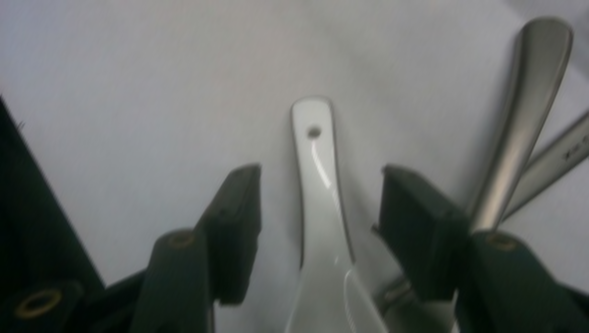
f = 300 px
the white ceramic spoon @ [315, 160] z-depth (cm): 12.2
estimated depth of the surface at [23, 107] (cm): 14.4
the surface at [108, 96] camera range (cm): 14.2
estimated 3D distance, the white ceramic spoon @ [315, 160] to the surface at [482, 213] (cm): 6.5
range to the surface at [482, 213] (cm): 11.2
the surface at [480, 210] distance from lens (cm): 11.2
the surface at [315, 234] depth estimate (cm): 11.4
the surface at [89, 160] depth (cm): 13.6
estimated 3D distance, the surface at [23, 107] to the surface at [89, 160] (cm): 4.6
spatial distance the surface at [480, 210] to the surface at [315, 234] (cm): 6.2
